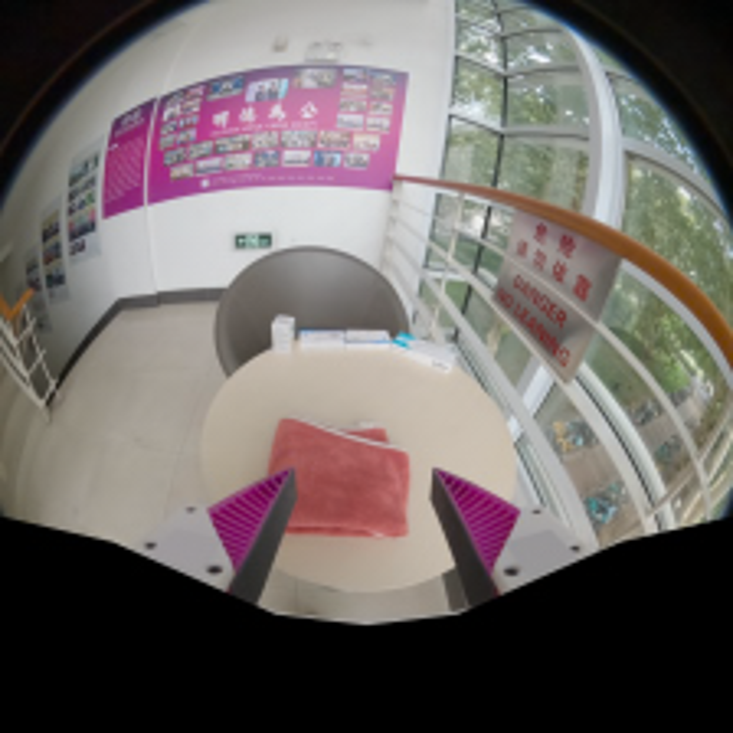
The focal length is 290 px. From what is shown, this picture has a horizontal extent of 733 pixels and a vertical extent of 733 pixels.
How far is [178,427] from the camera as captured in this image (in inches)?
50.91

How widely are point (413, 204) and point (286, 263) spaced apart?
148.2 centimetres

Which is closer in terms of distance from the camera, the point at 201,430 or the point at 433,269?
the point at 201,430

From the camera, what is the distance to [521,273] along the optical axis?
0.674 m

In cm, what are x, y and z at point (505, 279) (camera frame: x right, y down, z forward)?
(40.8, -25.3, 74.8)

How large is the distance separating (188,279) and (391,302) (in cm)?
212.8

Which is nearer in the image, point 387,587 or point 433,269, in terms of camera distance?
point 387,587

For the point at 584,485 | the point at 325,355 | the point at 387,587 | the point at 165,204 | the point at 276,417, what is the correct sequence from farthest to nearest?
the point at 165,204 > the point at 584,485 > the point at 325,355 > the point at 276,417 > the point at 387,587

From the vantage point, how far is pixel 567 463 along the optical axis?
1.495 m

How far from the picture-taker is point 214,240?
2073 millimetres

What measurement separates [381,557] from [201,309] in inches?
103.52

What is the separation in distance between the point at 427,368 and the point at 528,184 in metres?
2.169

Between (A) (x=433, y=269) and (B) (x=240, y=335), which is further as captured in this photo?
(A) (x=433, y=269)

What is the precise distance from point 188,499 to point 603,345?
2.427 metres

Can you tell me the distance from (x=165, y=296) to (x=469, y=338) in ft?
9.095

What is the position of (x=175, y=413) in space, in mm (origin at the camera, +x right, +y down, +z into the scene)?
(-1099, 278, 1355)

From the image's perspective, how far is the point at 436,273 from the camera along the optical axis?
270.6 cm

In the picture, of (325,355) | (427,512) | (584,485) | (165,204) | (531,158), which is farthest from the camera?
(165,204)

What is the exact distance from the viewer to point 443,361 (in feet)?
2.180

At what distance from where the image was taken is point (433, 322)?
1.400m

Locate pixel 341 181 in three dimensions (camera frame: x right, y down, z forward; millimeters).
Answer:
(-198, -1454, 1926)

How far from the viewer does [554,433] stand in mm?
1655

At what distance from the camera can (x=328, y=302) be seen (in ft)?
4.134
